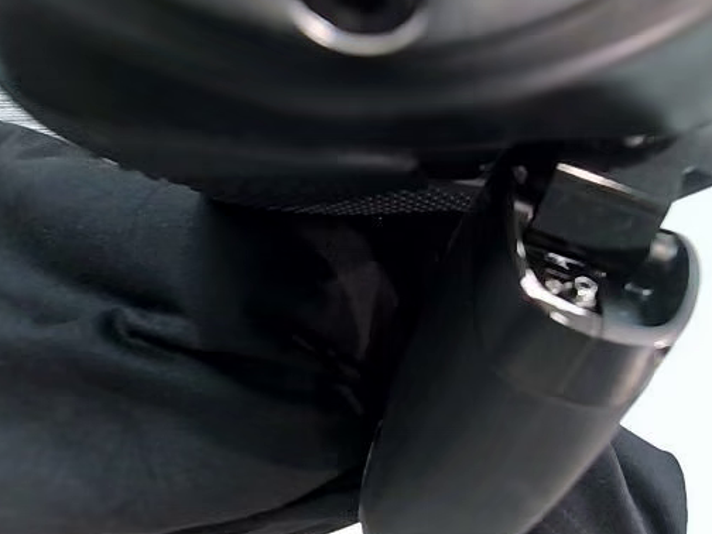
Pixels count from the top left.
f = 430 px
The camera sees the spot at pixel (x=521, y=164) at a depth of 0.06 m.
The distance between the lens and the spot at pixel (x=403, y=0) is 0.05 m.
The distance between the lens and the spot at pixel (x=578, y=362) is 0.05 m.
